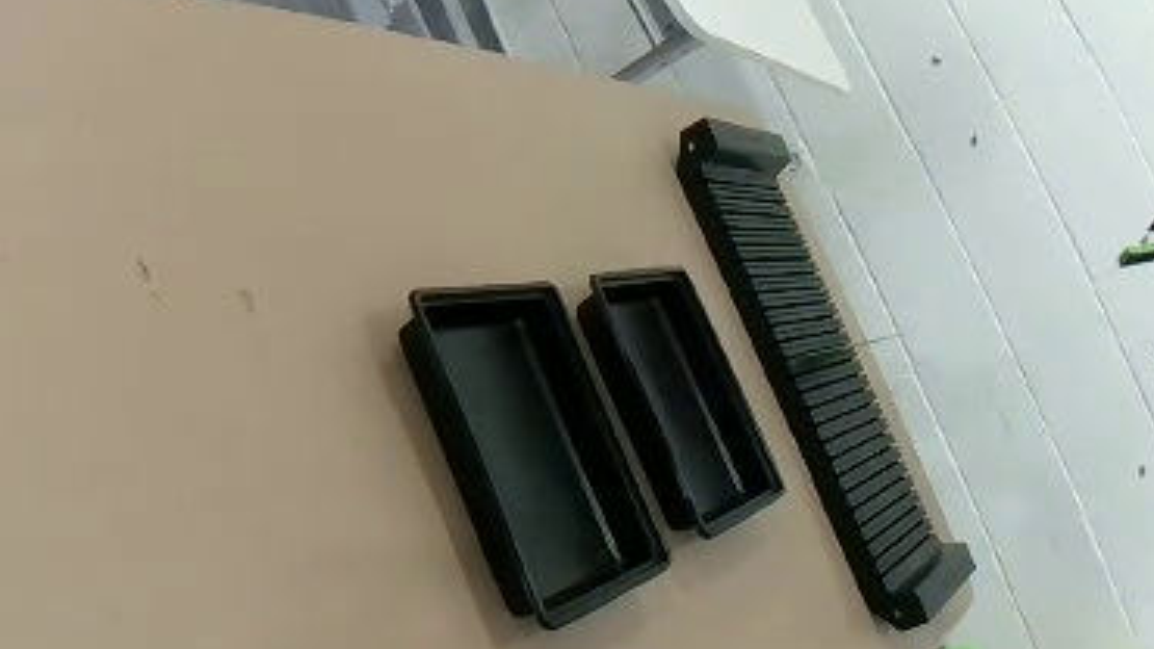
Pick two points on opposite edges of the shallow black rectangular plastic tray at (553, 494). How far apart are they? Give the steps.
True span ~ 18.7 cm
Opposite edges: (467, 290), (598, 607)
Apparent span = sqrt((598 - 467)**2 + (607 - 290)**2) = 343 px
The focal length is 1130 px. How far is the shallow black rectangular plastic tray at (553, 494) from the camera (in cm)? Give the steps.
Distance = focal length * true span / apparent span = 1130 * 18.7 / 343 = 61.6 cm
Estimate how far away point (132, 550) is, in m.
0.408
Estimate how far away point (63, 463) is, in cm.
39.6
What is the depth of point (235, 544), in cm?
45.1
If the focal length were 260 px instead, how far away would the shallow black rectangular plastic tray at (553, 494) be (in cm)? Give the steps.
Distance = focal length * true span / apparent span = 260 * 18.7 / 343 = 14.2 cm
